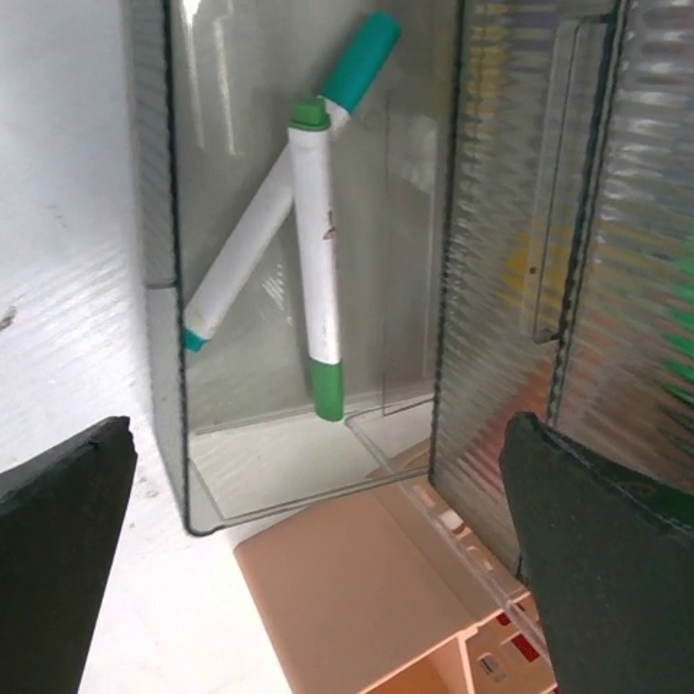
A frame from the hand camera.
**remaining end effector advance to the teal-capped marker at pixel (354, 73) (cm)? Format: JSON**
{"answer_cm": 10.7}

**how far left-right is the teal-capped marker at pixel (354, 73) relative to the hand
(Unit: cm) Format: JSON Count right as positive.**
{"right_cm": 1.1}

